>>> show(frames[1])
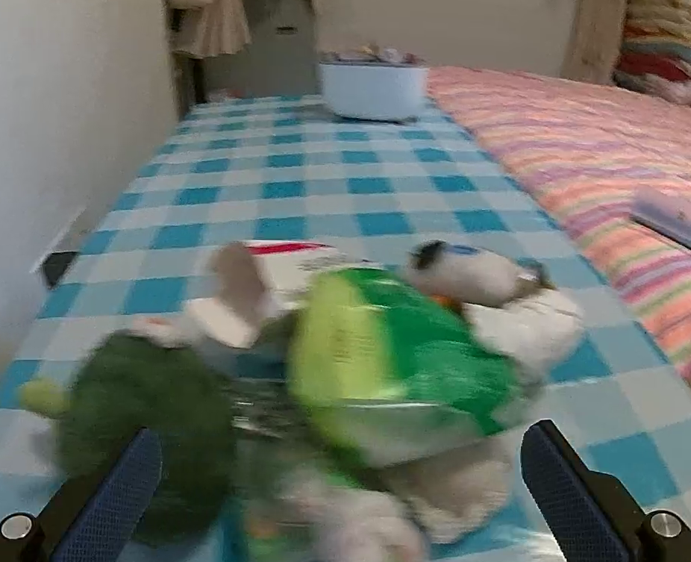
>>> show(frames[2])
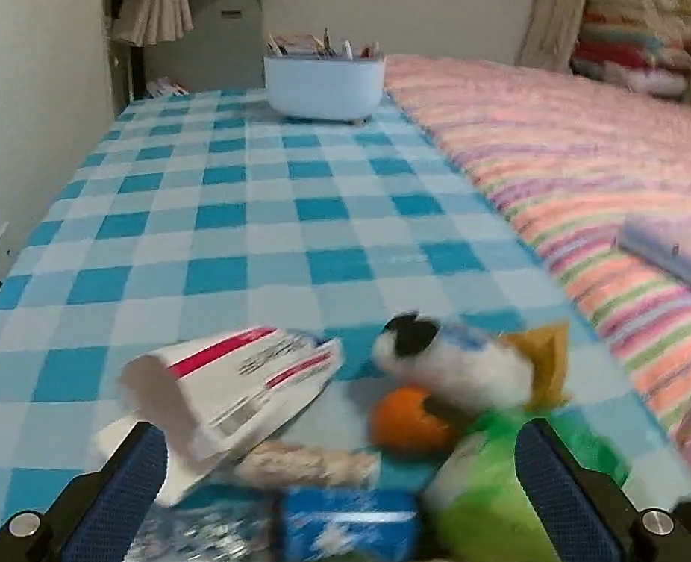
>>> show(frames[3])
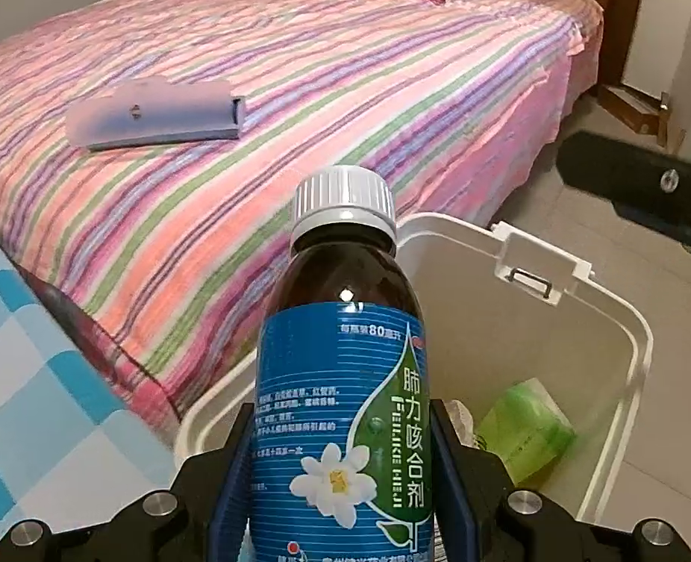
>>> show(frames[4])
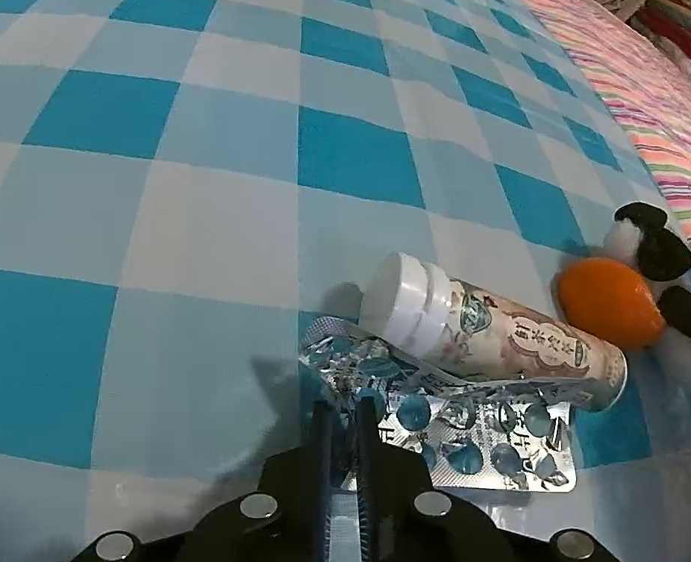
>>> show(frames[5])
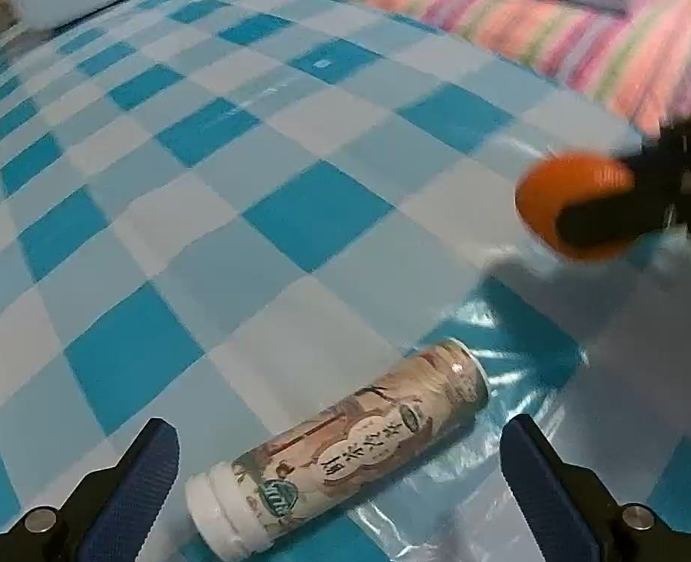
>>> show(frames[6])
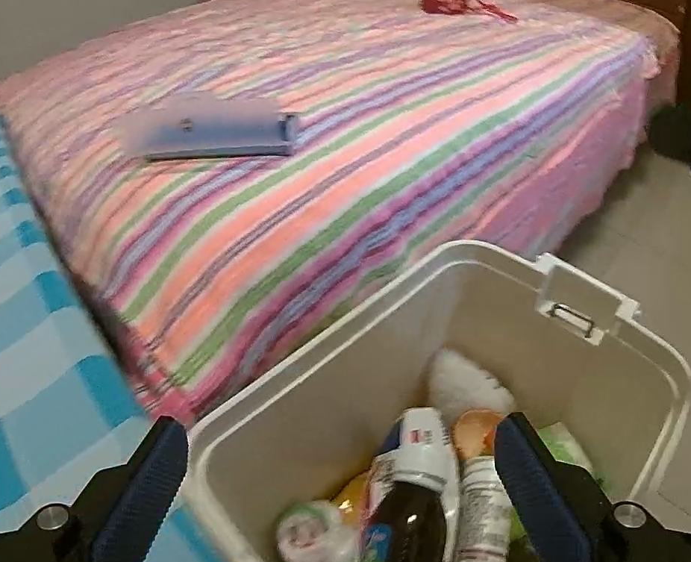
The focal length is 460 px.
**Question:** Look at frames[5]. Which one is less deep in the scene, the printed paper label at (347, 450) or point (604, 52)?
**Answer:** the printed paper label at (347, 450)

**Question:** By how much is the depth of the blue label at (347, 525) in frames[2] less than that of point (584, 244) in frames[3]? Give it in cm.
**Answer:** 80.2 centimeters

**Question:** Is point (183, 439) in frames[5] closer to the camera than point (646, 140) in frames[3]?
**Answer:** yep

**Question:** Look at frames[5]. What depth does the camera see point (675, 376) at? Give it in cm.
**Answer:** roughly 15.8 centimeters

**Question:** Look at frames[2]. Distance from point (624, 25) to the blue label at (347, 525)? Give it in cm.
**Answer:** roughly 287.7 centimeters

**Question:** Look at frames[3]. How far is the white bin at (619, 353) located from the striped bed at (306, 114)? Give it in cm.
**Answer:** roughly 32.1 centimeters

